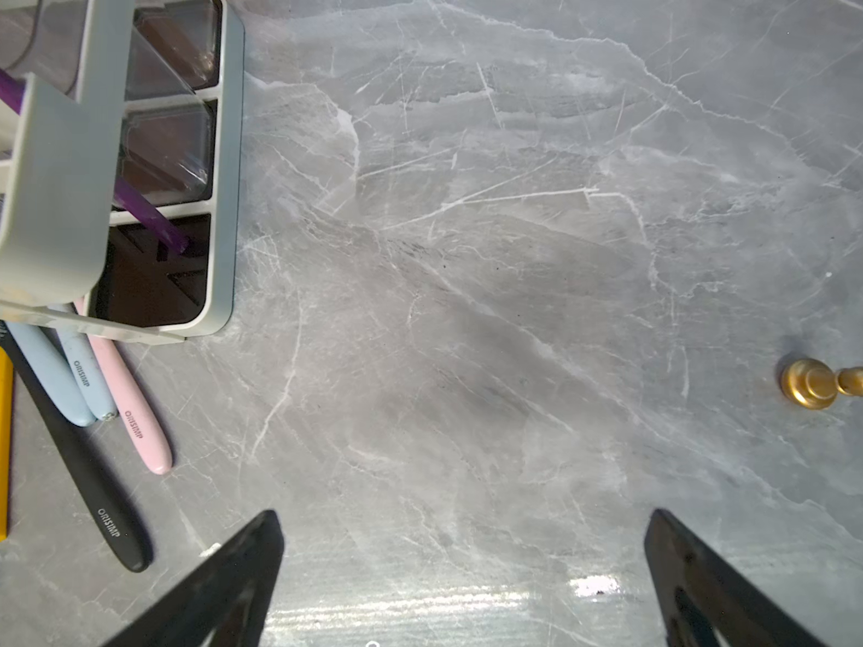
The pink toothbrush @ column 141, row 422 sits 8.6 in from the camera.
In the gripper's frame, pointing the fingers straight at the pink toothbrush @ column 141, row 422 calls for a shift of 7.5 in left and 2.4 in down.
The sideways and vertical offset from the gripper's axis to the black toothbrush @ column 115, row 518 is 7.8 in left and 3.9 in down.
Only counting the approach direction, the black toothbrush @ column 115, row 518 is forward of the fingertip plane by 3.0 in.
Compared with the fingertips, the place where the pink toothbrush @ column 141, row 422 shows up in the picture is higher.
